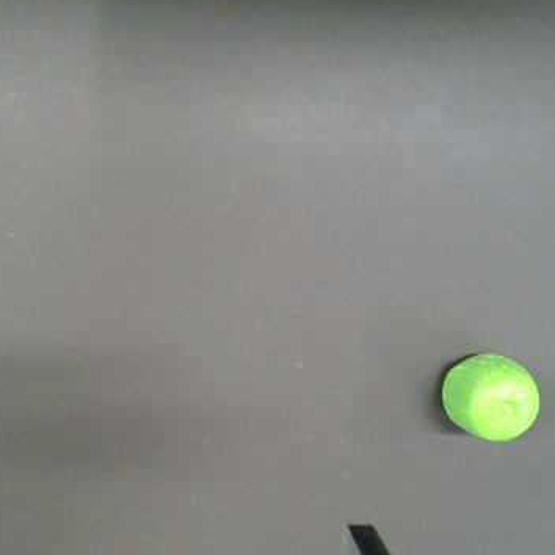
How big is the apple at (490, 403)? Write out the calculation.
Real size ≈ 7.8 cm
Endpoints: (490, 353), (490, 441)
Size in the image = 441 − 353 = 88 px
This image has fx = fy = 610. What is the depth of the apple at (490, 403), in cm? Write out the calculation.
Depth = focal length × real size ÷ size in the image = 610 × 7.8 ÷ 88 = 54.1 cm
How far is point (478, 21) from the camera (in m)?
0.506
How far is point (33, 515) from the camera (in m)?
0.618
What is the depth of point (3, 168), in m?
0.543
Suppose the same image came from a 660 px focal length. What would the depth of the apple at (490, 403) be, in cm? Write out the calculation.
Depth = focal length × real size ÷ size in the image = 660 × 7.8 ÷ 88 = 58.5 cm
